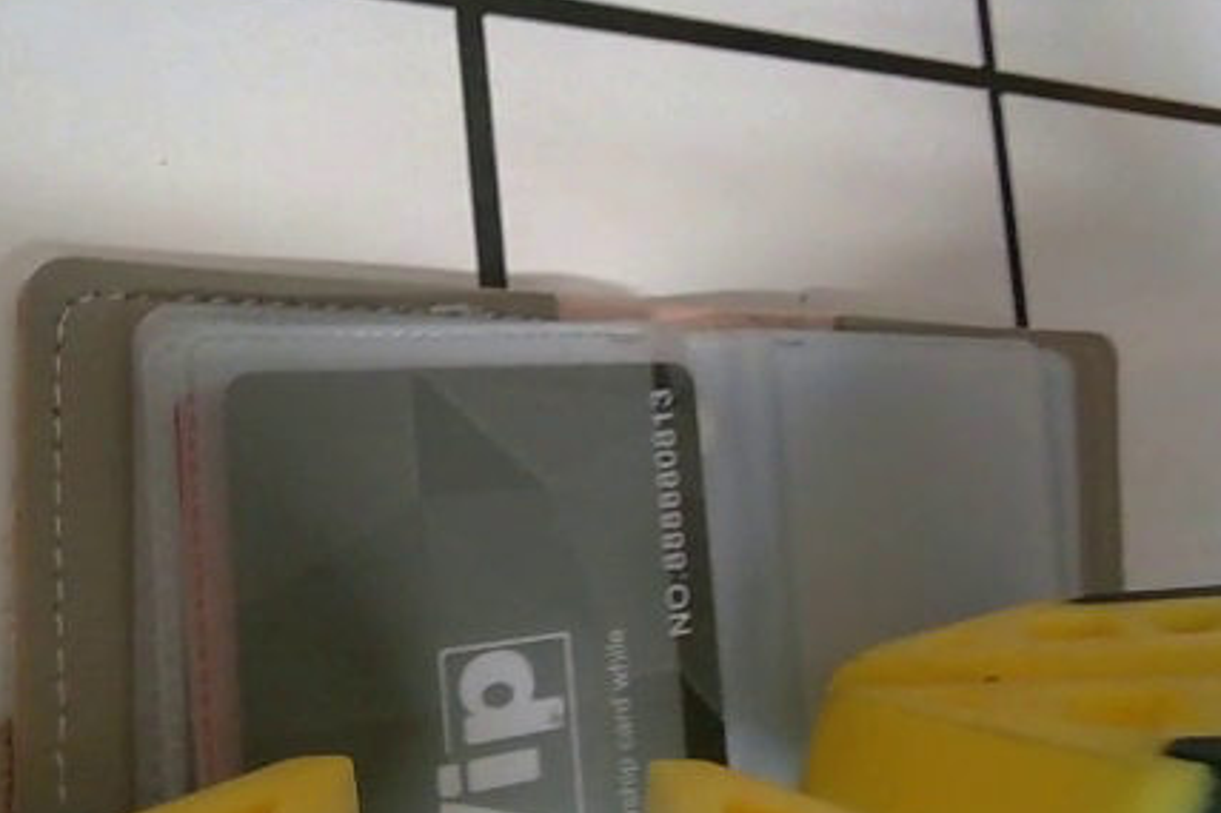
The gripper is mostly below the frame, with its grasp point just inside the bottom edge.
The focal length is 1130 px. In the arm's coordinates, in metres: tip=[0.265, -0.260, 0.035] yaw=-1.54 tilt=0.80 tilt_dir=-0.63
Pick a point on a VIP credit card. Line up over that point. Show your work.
VIP credit card: pixel (474, 614)
Going straight down, the gripper lands at: (407, 778)
Error right in the image ≈ 0.007 m
Error up in the image ≈ 0.015 m
Image right, in the arm's axes = (cos(yaw), sin(yaw)) = (cos(-1.54), sin(-1.54)) = (0.031, -1.000)
Image up, in the arm's axes = (-sin(yaw), cos(yaw)) = (1.000, 0.031)
Move = error right × image right + error up × image up = 0.007 × (0.031, -1.000) + 0.015 × (1.000, 0.031) = (0.015, -0.007) m
New position = tip + move = (0.265, -0.260) + (0.015, -0.007) = (0.280, -0.267) m
Distance to move = √(0.015² + (-0.007)²) = 0.017 m
Lined up already (within 0.02 m)? 0.017 < 0.02, so yes
